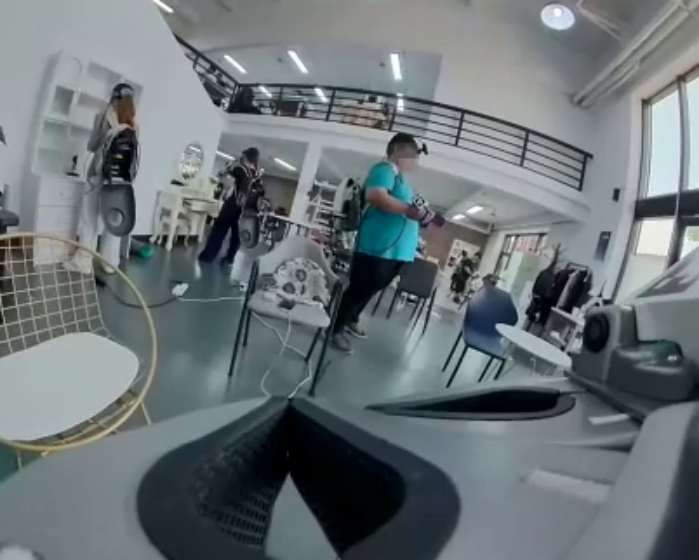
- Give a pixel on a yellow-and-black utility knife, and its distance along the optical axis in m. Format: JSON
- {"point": null, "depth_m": null}
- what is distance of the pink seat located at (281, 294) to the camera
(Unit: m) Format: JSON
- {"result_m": null}
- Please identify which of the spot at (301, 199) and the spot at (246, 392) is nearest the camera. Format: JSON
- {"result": "spot at (246, 392)"}
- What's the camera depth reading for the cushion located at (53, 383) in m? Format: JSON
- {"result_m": 0.32}
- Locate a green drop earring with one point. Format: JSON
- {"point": null}
